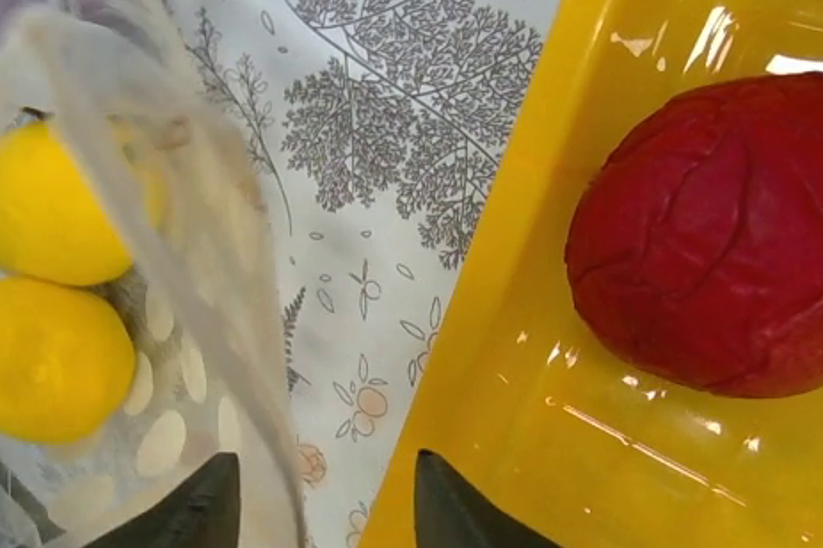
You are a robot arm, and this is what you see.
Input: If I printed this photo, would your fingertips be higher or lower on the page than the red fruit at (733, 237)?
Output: Lower
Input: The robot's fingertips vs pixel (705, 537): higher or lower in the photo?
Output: Higher
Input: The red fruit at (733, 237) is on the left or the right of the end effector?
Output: Right
